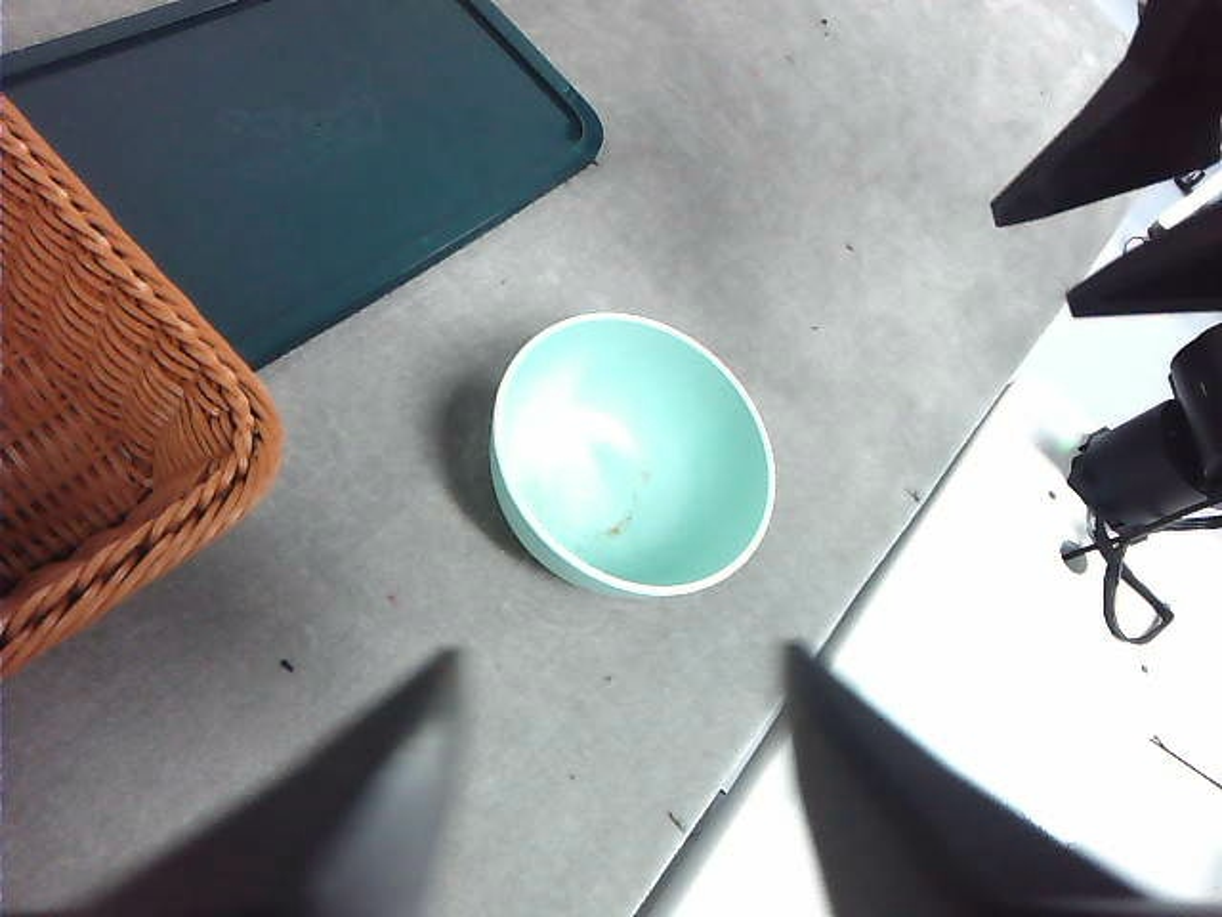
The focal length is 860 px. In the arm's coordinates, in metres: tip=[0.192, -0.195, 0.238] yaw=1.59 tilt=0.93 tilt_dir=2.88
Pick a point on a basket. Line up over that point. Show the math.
Basket: pixel (96, 383)
Where the gripper would land: (413, 840)
Offset right in the picture ≈ -0.128 m
Offset up in the picture ≈ 0.136 m
Picture right, in the arm's axes = (cos(yaw), sin(yaw)) = (cos(1.59), sin(1.59)) = (-0.019, 1.000)
Picture up, in the arm's axes = (-sin(yaw), cos(yaw)) = (-1.000, -0.019)
Move = offset right * picture right + offset up * picture up = -0.128 * (-0.019, 1.000) + 0.136 * (-1.000, -0.019) = (-0.134, -0.131) m
Goal = tip + move = (0.192, -0.195) + (-0.134, -0.131) = (0.058, -0.326) m
Length of the move = sqrt((-0.134)^2 + (-0.131)^2) = 0.187 m
Lined up to begin with (within 0.02 m)? 0.187 >= 0.02, so no
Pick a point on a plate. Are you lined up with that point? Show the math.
Plate: pixel (289, 155)
Where the gripper would land: (413, 840)
Offset right in the picture ≈ -0.091 m
Offset up in the picture ≈ 0.277 m
Picture right, in the arm's axes = (cos(yaw), sin(yaw)) = (cos(1.59), sin(1.59)) = (-0.019, 1.000)
Picture up, in the arm's axes = (-sin(yaw), cos(yaw)) = (-1.000, -0.019)
Move = offset right * picture right + offset up * picture up = -0.091 * (-0.019, 1.000) + 0.277 * (-1.000, -0.019) = (-0.275, -0.096) m
Goal = tip + move = (0.192, -0.195) + (-0.275, -0.096) = (-0.083, -0.291) m
Length of the move = sqrt((-0.275)^2 + (-0.096)^2) = 0.291 m
Lined up (within 0.02 m)? 0.291 >= 0.02, so no
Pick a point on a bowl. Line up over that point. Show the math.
Bowl: pixel (634, 457)
Where the gripper would land: (413, 840)
Offset right in the picture ≈ 0.081 m
Offset up in the picture ≈ 0.166 m
Picture right, in the arm's axes = (cos(yaw), sin(yaw)) = (cos(1.59), sin(1.59)) = (-0.019, 1.000)
Picture up, in the arm's axes = (-sin(yaw), cos(yaw)) = (-1.000, -0.019)
Move = offset right * picture right + offset up * picture up = 0.081 * (-0.019, 1.000) + 0.166 * (-1.000, -0.019) = (-0.168, 0.078) m
Goal = tip + move = (0.192, -0.195) + (-0.168, 0.078) = (0.024, -0.117) m
Length of the move = sqrt((-0.168)^2 + 0.078^2) = 0.185 m
Lined up to begin with (within 0.02 m)? 0.185 >= 0.02, so no
